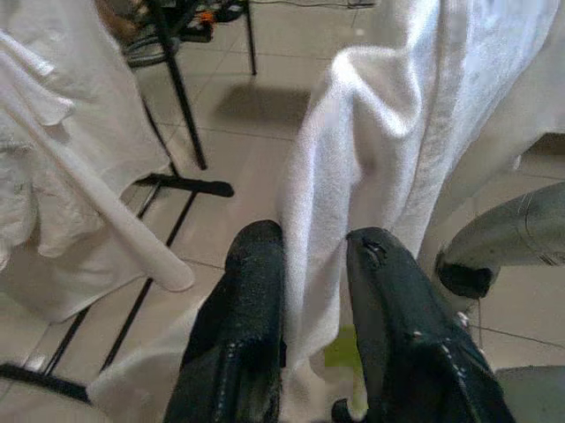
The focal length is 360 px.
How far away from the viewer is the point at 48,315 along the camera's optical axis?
97.1cm

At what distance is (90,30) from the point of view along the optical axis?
25.24 inches

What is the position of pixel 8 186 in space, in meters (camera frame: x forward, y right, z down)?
(0.545, -0.426, -0.041)

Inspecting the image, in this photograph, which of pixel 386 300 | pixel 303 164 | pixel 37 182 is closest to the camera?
pixel 386 300

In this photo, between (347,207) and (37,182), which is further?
(37,182)

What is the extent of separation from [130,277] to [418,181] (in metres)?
1.04

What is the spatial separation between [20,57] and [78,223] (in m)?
0.31

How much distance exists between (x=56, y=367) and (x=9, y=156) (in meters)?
0.65

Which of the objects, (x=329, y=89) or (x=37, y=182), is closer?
(x=329, y=89)

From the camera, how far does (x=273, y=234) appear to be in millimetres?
81

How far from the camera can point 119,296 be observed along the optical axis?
1008 millimetres

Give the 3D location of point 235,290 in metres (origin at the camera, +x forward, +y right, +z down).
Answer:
(0.066, -0.009, 0.014)

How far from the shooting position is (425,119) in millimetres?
109

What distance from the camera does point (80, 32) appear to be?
63.4 centimetres

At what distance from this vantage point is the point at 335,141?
0.291 feet

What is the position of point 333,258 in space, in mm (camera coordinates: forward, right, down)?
(101, 13, 13)

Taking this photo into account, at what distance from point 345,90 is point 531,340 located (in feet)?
3.46

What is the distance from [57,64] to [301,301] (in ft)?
2.47

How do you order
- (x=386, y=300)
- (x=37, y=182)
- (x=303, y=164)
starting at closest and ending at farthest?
(x=386, y=300) → (x=303, y=164) → (x=37, y=182)

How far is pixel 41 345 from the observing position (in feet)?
3.11

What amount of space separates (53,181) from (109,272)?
15.77 inches

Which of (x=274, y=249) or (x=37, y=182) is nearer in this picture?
(x=274, y=249)

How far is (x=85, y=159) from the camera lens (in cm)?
62.0
